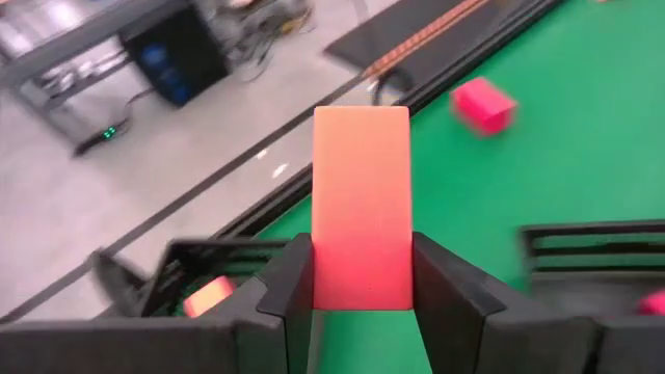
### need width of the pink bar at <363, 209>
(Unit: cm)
I'd say 2.9 cm.

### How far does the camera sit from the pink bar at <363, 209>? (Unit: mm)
Somewhere near 99 mm.

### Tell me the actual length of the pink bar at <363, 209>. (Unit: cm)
Around 6.0 cm long.

